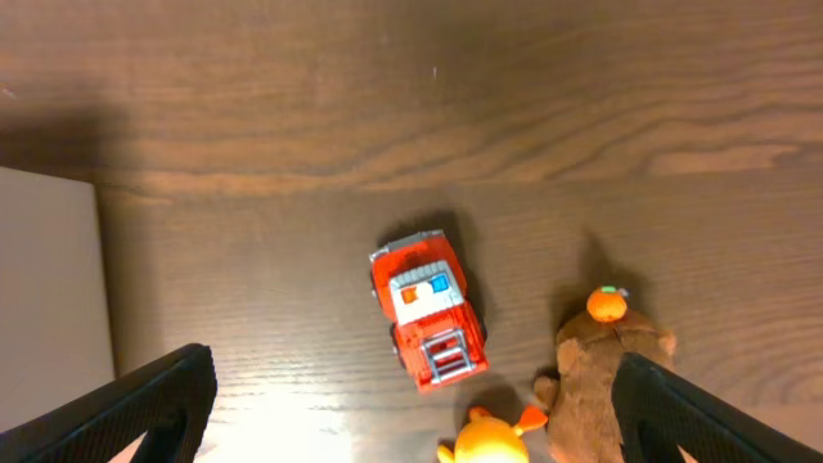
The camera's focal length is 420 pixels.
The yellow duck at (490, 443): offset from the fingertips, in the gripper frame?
5.4 centimetres right, 17.3 centimetres down, 12.1 centimetres forward
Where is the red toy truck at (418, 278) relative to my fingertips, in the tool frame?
0.5 centimetres right, 5.8 centimetres down, 14.2 centimetres forward
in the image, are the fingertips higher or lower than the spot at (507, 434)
Higher
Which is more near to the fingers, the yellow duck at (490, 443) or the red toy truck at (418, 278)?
The red toy truck
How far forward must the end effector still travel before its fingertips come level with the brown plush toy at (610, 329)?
14.6 centimetres
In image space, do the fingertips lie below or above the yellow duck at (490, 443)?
Above
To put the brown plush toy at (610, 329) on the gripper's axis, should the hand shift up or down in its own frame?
Down
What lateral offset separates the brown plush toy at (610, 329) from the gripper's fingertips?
13.0 centimetres right
